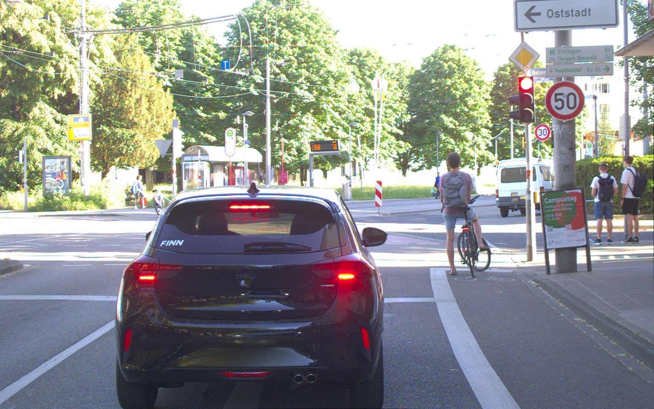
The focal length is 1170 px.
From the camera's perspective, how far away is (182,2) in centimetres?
7677

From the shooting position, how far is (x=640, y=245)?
82.2 ft

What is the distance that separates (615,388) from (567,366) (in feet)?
3.01

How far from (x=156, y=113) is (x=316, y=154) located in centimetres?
1540

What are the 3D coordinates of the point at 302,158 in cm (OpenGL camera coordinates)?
(-146, 268, -7619)

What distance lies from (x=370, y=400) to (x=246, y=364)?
86 cm

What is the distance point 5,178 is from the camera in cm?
6078

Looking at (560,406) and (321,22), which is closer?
(560,406)

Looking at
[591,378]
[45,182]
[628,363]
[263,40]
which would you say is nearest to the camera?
[591,378]

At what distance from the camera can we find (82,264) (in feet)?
65.0

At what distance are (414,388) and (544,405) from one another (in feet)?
3.47

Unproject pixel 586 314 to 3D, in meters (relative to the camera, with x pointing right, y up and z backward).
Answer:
(2.84, -1.23, -12.65)

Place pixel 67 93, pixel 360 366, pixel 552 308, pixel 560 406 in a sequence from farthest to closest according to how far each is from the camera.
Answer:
1. pixel 67 93
2. pixel 552 308
3. pixel 560 406
4. pixel 360 366

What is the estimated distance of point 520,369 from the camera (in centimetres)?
921

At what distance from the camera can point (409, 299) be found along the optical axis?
14407 mm

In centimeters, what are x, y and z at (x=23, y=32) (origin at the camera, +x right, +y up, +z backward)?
(-1646, 909, -6377)

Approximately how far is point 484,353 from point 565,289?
491 centimetres

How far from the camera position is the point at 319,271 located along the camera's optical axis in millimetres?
7020

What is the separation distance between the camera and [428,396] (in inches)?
324

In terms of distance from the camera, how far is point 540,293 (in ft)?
50.1

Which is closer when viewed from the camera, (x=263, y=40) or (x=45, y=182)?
(x=45, y=182)

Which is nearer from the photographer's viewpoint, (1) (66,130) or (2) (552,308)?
(2) (552,308)

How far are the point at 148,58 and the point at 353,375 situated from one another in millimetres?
59577
